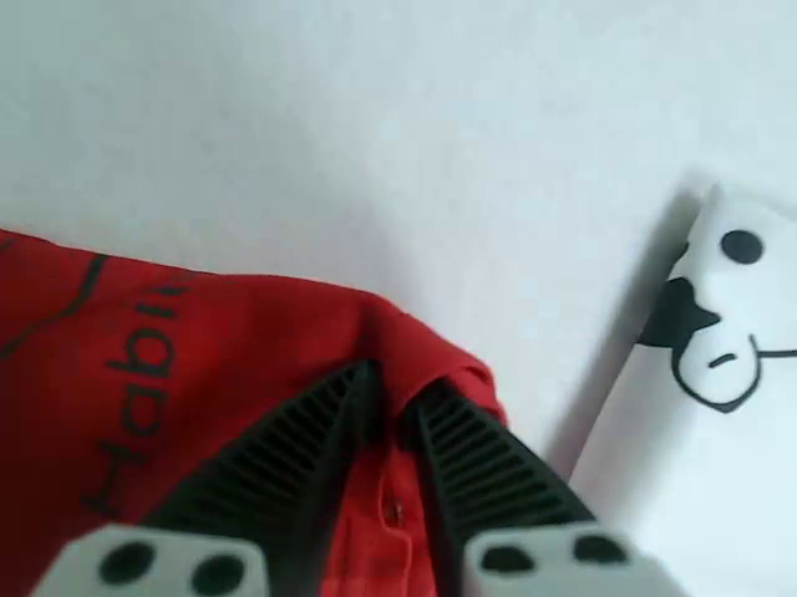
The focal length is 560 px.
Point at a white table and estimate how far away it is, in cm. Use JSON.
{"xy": [375, 124], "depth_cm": 16.5}
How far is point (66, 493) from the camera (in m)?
0.145
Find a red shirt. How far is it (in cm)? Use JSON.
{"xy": [188, 355], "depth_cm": 14.6}
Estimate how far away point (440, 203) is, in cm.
16.8
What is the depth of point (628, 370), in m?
0.169
